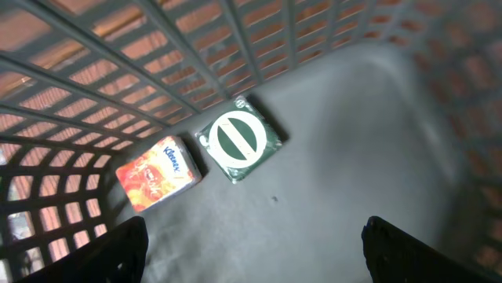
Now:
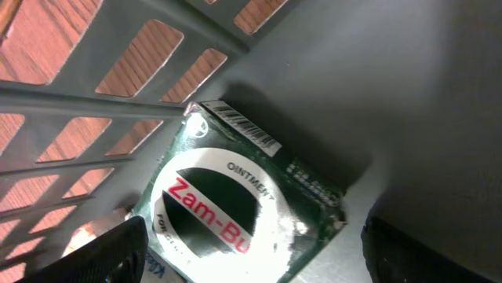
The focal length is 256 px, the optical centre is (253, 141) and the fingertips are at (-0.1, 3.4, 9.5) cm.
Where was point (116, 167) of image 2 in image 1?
[192, 114]
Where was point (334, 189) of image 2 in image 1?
[279, 138]
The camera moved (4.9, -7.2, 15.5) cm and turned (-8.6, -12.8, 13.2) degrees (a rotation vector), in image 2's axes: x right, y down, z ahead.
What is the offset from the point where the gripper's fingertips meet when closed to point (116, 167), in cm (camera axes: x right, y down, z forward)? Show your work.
In image 1: (192, 114)
Lens distortion: small
Without the rotation = (192, 114) rotated by (8.6, 12.8, -13.2) degrees = (240, 84)
Shift in x = 240 - 116 = 124 px
Pixels from centre = 240 - 253 = -13 px
Depth = (focal length * move right - pixels from centre * move ahead) / shift = (256 * 4.9 - (-13) * 15.5) / 124 = (1254.4 - (-201.5)) / 124 = 1455.9 / 124 = 11.7 cm
Right of the camera = (x - centre x) * depth / focal length = (116 - 253) * 11.7 / 256 = -6.3 cm
Down from the camera = (y - centre y) * depth / focal length = (167 - 141) * 11.7 / 256 = 1.2 cm
From the fingertips = (right, down, depth) - fingertips = (-6.3, 1.2, 11.7) - (-0.1, 3.4, 9.5) = (-6.2, -2.2, 2.2) cm
Between the fingers? no
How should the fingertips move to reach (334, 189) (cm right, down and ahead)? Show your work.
In image 1: (279, 138)
Lens distortion: small
Without the rotation = (279, 138) rotated by (8.6, 12.8, -13.2) degrees = (333, 85)
Shift in y = 85 - 189 = -104 px
Pixels from centre = 85 - 141 = -56 px
Depth = (focal length * move down - pixels from centre * move ahead) / shift = (256 * (-7.2) - (-56) * 15.5) / (-104) = (-1843.2 - (-868)) / (-104) = -975.2 / (-104) = 9.4 cm
Right of the camera = (x - centre x) * depth / focal length = (334 - 253) * 9.4 / 256 = 3.0 cm
Down from the camera = (y - centre y) * depth / focal length = (189 - 141) * 9.4 / 256 = 1.8 cm
From the fingertips = (right, down, depth) - fingertips = (3.0, 1.8, 9.4) - (-0.1, 3.4, 9.5) = (3.1, -1.6, -0.1) cm
Between the fingers? maybe
